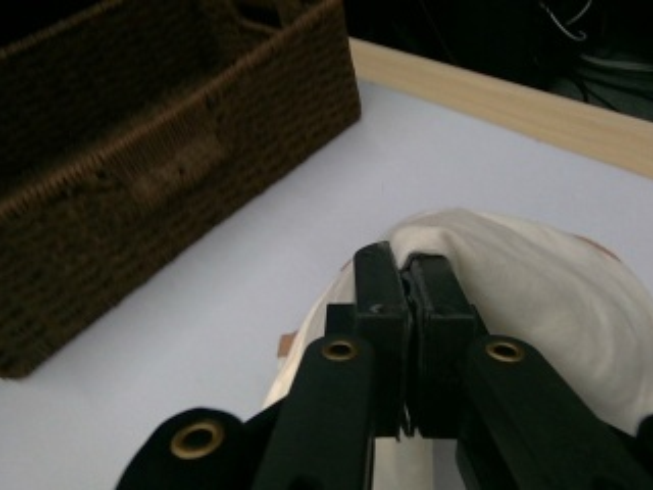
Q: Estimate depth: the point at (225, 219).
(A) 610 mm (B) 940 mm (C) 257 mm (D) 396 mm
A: D
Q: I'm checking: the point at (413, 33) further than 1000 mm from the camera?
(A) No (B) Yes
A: B
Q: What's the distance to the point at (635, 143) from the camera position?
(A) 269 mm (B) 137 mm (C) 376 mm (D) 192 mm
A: C
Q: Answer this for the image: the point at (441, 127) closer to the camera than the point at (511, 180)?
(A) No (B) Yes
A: A
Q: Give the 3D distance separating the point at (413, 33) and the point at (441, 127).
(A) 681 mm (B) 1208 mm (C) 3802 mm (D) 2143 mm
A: B
